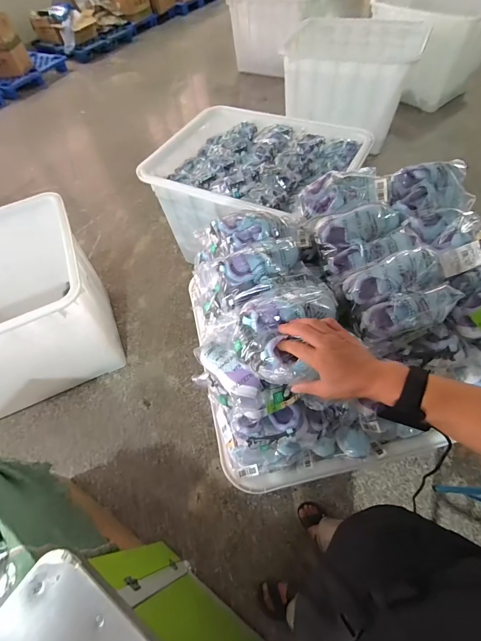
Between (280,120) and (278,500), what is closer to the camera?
(278,500)

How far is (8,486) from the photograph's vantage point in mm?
886

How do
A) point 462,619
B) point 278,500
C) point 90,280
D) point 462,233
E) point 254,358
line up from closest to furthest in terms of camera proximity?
point 462,619, point 254,358, point 462,233, point 278,500, point 90,280

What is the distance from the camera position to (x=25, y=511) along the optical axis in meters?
0.829

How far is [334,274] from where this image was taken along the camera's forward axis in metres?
0.659

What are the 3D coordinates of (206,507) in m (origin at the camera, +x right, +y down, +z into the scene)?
(-0.144, 0.786, 1.289)

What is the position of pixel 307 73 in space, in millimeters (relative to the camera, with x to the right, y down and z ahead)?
(467, -1716, 2122)

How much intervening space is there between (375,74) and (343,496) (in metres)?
2.357

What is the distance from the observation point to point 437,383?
0.390 metres

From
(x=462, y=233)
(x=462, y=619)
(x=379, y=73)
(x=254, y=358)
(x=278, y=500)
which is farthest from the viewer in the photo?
(x=379, y=73)

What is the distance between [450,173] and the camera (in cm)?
68.5

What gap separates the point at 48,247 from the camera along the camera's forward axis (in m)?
1.786

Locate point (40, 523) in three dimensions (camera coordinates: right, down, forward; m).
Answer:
(-0.548, 0.556, 0.836)

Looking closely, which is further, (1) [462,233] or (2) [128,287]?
(2) [128,287]

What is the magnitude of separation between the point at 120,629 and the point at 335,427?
1.842 feet

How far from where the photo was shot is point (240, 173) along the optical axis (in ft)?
4.714

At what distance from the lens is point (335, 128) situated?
4.804ft

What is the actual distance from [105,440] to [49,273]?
1053 mm

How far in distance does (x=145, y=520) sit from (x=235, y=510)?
37.5cm

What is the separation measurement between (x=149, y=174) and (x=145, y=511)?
1519 millimetres

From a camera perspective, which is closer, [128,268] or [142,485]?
[142,485]

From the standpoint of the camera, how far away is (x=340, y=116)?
2194mm

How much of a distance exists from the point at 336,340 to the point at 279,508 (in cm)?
108.8
